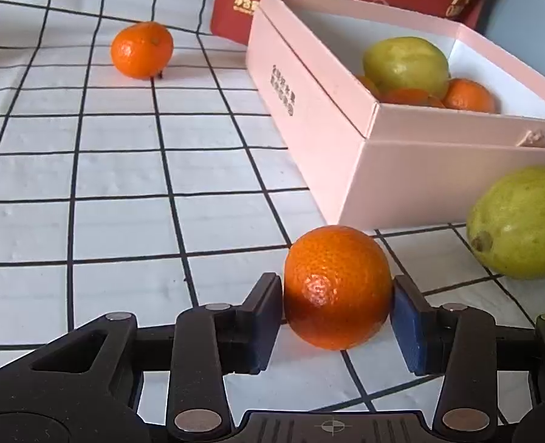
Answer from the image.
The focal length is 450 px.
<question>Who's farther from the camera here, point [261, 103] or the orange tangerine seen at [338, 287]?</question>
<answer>Point [261, 103]</answer>
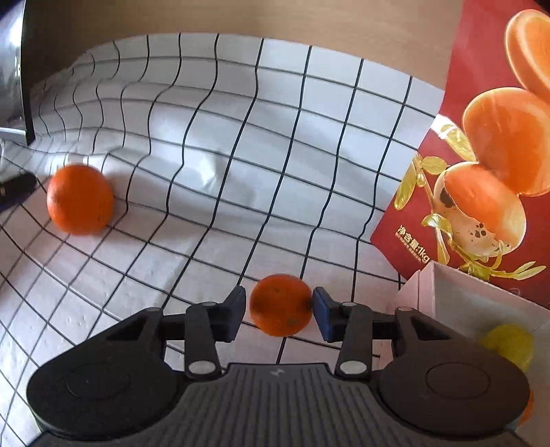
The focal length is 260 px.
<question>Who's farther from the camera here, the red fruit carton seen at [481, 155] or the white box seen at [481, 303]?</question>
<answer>The white box</answer>
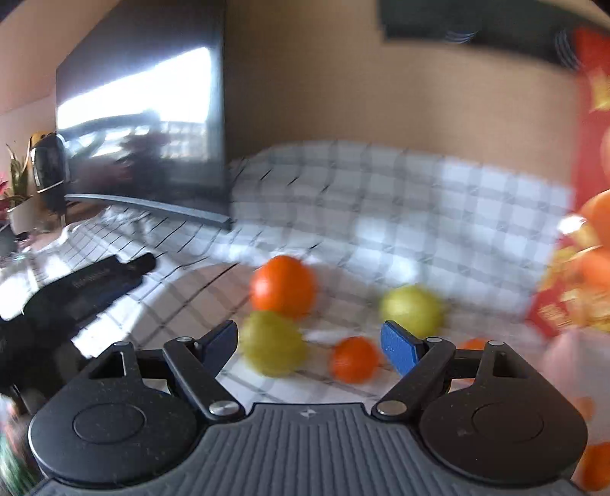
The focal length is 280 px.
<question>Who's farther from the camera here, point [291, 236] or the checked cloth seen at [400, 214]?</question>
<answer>Point [291, 236]</answer>
